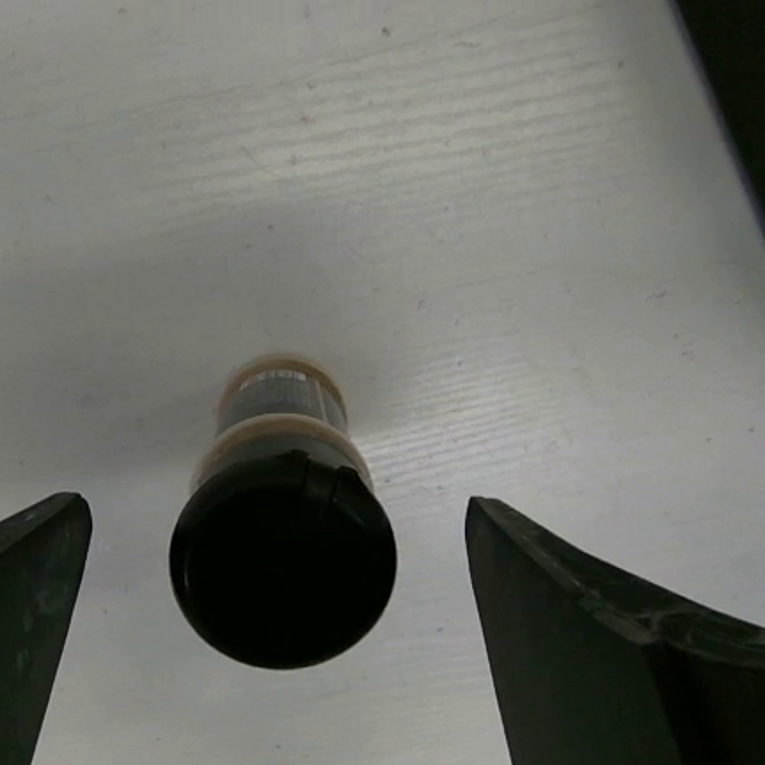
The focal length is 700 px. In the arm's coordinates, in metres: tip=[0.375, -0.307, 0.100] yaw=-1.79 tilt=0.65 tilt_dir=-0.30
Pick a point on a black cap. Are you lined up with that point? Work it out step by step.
Black cap: pixel (283, 545)
Spot straight below the gripper: (274, 511)
Offset right in the picture ≈ 0.002 m
Offset up in the picture ≈ 0.002 m
Picture right, in the arm's axes = (cos(yaw), sin(yaw)) = (cos(-1.79), sin(-1.79)) = (-0.217, -0.976)
Picture up, in the arm's axes = (-sin(yaw), cos(yaw)) = (0.976, -0.217)
Move = offset right · picture right + offset up · picture up = 0.002 · (-0.217, -0.976) + 0.002 · (0.976, -0.217) = (0.002, -0.002) m
New position = tip + move = (0.375, -0.307) + (0.002, -0.002) = (0.377, -0.309) m
Distance to move = √(0.002² + (-0.002)²) = 0.003 m
Lined up (within 0.02 m)? 0.003 < 0.02, so yes
